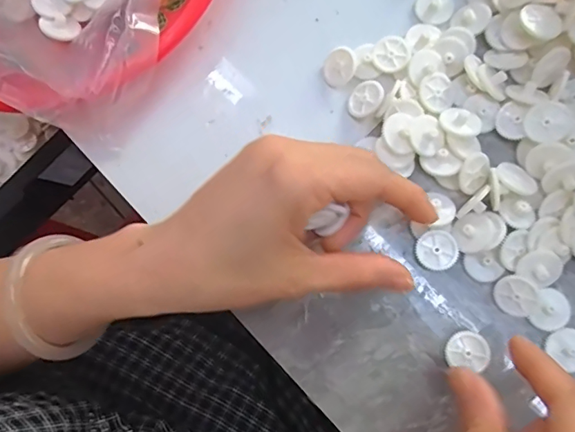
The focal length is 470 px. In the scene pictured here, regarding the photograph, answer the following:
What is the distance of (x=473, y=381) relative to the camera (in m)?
0.209

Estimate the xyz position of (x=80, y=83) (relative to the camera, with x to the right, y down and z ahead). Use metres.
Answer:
(-0.115, -0.073, 0.259)

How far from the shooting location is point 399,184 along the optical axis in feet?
0.697

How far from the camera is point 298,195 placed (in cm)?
18.9

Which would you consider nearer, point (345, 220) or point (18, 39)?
point (345, 220)

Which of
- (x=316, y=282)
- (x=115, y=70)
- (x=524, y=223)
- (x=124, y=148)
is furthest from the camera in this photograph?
(x=124, y=148)

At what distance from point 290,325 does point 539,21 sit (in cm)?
20.8

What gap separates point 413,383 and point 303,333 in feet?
0.210

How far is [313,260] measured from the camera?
215 mm

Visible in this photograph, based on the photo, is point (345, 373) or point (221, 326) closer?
point (345, 373)

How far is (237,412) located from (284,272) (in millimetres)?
173

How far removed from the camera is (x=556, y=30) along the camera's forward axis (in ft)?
0.792

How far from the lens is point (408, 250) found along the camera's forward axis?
0.259 m

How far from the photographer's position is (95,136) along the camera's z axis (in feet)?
0.935

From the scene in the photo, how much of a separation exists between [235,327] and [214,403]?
0.250ft

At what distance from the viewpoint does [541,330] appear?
24.2cm

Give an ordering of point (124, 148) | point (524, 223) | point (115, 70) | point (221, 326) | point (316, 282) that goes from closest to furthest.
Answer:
point (316, 282) < point (524, 223) < point (115, 70) < point (124, 148) < point (221, 326)

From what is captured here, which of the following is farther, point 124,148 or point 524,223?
point 124,148

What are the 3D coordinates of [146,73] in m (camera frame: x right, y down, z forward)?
(-0.082, -0.083, 0.273)

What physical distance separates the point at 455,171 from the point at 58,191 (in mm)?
388

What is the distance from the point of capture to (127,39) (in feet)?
0.853

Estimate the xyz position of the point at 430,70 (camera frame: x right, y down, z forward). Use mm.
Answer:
(79, -80, 258)

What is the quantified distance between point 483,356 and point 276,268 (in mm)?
118
